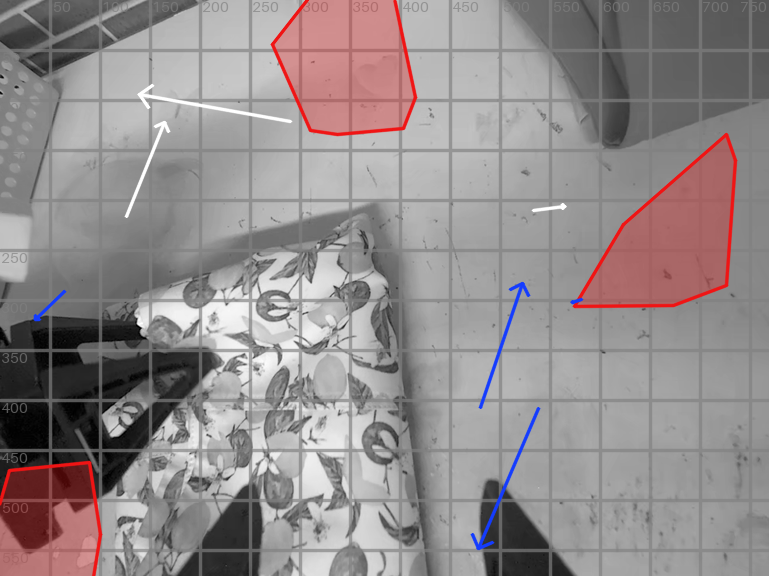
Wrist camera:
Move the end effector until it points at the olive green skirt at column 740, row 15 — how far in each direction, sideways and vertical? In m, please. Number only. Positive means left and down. (-0.169, -0.104)
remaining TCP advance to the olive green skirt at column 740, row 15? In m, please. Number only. 0.145
